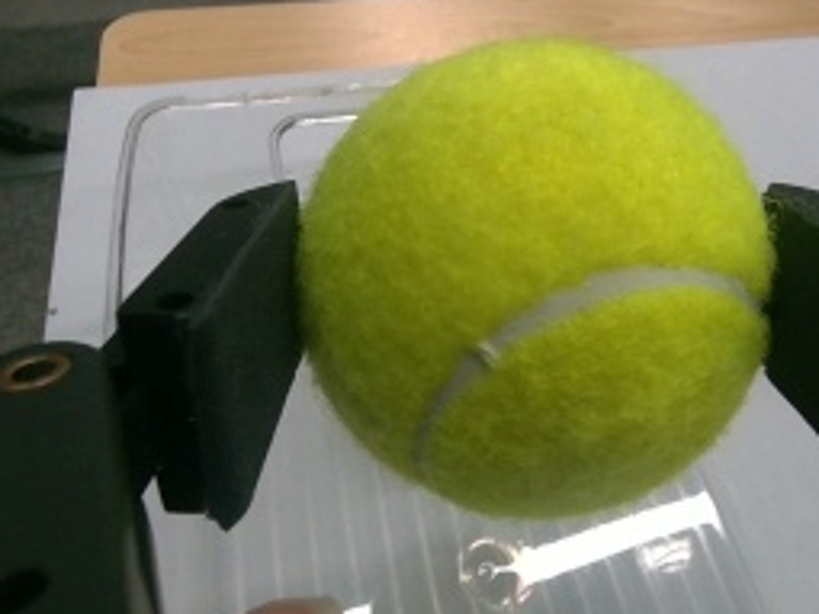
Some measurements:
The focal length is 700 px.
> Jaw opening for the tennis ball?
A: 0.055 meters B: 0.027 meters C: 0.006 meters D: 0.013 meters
A
